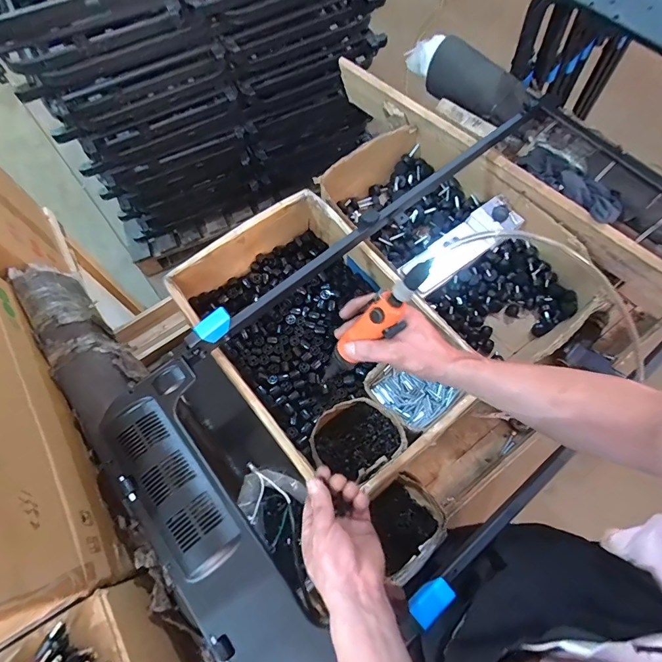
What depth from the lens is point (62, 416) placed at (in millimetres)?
636

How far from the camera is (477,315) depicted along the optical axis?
2.819 ft

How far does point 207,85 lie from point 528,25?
2.925 ft

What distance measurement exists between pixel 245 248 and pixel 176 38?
730 millimetres

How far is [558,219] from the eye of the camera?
813 millimetres

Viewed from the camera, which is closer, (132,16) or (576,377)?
(576,377)

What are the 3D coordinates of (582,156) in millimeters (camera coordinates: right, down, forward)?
(507, -351, 807)

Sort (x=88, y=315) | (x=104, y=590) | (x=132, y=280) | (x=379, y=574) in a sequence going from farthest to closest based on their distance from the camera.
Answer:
(x=132, y=280)
(x=88, y=315)
(x=104, y=590)
(x=379, y=574)

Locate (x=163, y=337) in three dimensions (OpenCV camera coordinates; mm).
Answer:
(-397, 16, 952)

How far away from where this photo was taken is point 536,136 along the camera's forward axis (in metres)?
0.869

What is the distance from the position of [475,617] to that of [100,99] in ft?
4.747

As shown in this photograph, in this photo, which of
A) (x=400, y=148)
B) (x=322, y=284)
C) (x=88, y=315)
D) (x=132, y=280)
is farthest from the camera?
(x=132, y=280)

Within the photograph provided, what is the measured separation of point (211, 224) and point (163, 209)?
0.191 metres

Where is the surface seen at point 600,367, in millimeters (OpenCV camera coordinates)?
(561, 76, 834)

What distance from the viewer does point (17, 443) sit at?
1.633 feet

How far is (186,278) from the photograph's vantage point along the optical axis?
0.762 m

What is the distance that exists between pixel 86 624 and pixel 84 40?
1266 millimetres

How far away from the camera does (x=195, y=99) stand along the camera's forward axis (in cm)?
125.0

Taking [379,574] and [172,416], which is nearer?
[379,574]

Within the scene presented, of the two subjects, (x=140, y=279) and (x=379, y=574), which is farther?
(x=140, y=279)

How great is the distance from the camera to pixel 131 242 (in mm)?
1683

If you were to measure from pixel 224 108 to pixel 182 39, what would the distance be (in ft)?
0.738

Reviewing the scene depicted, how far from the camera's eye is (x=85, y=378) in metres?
0.649
